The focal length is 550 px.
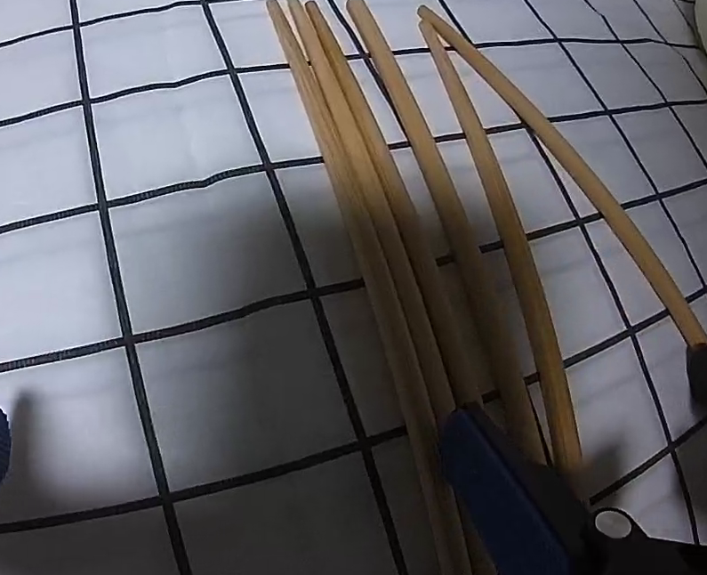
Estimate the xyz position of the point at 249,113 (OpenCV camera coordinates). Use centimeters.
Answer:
(-3.0, -5.2, 15.4)

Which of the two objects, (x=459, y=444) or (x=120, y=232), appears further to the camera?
(x=120, y=232)

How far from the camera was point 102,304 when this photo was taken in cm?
12.3

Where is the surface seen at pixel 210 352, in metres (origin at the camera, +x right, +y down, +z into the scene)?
(-0.033, 0.015, 0.125)

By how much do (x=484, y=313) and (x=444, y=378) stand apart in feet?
0.072

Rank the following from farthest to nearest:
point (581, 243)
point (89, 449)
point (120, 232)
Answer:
point (581, 243)
point (120, 232)
point (89, 449)

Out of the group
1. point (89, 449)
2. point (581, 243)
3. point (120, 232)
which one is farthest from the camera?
point (581, 243)

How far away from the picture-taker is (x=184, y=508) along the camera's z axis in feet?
0.358

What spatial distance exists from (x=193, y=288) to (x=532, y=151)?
4.72 inches

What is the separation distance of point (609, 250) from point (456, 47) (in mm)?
90

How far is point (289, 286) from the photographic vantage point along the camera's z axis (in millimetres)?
136

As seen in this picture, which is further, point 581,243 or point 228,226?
point 581,243

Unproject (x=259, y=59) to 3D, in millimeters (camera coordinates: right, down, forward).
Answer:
(-28, -74, 164)

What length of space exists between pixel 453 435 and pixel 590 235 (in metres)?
0.091

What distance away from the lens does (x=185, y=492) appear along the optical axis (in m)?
0.111

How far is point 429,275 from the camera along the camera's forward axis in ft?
0.476

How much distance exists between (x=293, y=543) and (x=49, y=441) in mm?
60

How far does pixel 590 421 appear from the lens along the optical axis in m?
0.141

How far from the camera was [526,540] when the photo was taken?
80 mm

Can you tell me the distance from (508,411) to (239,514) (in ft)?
0.232

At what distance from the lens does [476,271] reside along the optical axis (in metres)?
0.149

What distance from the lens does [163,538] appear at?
105mm
